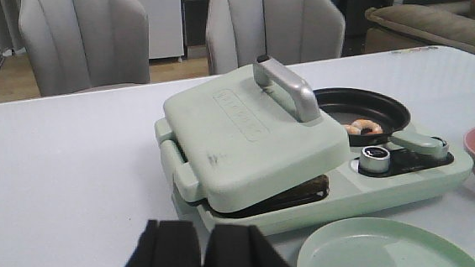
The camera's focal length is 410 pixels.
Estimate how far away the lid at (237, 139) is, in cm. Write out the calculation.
True span ~ 17.9 cm
Edge pixels: (172, 167), (317, 105)
Span in the image = sqrt((317 - 172)**2 + (167 - 105)**2) = 158 px
Depth = focal length * true span / span in the image = 410 * 17.9 / 158 = 46.4 cm
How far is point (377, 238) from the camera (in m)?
0.473
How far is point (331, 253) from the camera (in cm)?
45.5
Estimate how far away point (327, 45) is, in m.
1.405
